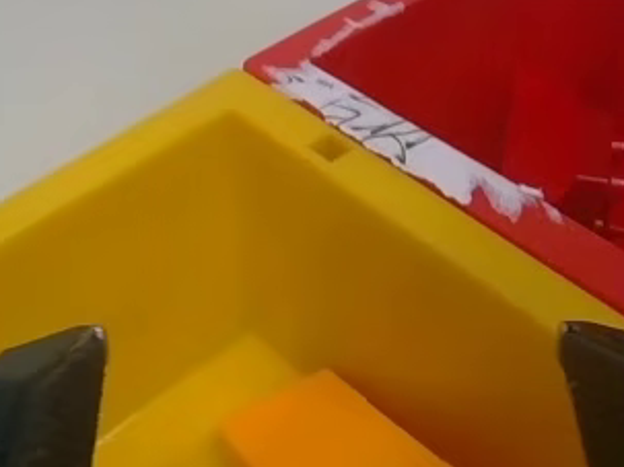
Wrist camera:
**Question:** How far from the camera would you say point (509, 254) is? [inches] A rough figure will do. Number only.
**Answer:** 5

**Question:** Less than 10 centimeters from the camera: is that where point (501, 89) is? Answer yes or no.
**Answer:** no

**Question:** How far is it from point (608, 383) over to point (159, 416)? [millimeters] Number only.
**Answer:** 122

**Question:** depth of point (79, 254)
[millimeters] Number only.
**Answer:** 152

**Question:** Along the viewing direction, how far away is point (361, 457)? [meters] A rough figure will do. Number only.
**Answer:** 0.15

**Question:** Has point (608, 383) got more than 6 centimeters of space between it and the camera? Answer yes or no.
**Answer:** yes

